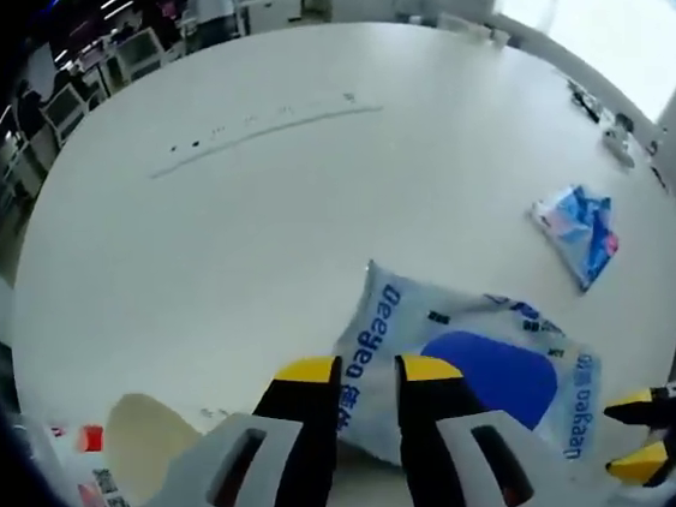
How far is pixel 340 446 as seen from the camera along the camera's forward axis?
118 millimetres

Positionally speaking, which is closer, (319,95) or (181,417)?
(181,417)

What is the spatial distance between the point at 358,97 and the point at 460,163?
15.9cm

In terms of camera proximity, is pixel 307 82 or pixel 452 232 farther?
pixel 307 82

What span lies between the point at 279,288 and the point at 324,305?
1.29 inches

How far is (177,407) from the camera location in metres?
0.12

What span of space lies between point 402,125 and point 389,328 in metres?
0.22

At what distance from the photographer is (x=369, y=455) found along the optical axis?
0.373 feet

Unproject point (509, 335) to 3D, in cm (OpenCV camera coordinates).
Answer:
(11.7, 5.8, 14.1)

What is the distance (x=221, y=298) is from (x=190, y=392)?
71 millimetres

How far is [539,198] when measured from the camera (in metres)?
0.21

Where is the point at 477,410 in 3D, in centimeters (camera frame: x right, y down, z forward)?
(4.0, 4.7, 5.7)

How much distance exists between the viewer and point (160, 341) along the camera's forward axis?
0.14 meters

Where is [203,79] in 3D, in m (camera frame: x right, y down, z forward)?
(-0.261, -0.318, 0.346)

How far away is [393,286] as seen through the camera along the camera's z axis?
0.476 feet

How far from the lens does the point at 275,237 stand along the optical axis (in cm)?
18.6

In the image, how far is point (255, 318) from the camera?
0.515 feet

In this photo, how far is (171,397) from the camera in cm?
12.7

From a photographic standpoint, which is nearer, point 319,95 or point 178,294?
point 178,294

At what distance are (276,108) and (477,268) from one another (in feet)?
0.92

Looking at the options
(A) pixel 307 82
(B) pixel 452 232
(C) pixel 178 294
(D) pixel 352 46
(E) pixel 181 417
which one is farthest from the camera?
(D) pixel 352 46

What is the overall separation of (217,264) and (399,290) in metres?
0.13

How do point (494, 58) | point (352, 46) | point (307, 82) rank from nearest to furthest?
point (307, 82) → point (352, 46) → point (494, 58)
